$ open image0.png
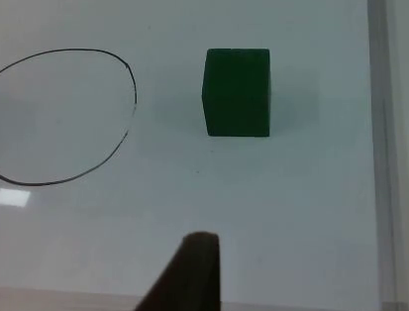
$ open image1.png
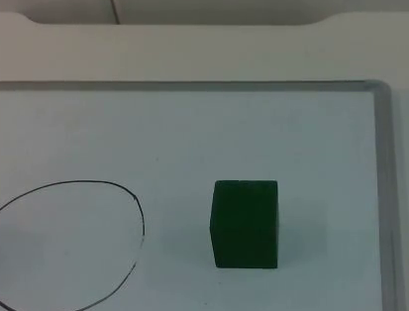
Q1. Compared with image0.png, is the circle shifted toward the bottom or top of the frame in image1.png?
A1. Bottom.

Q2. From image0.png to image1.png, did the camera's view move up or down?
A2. Up.

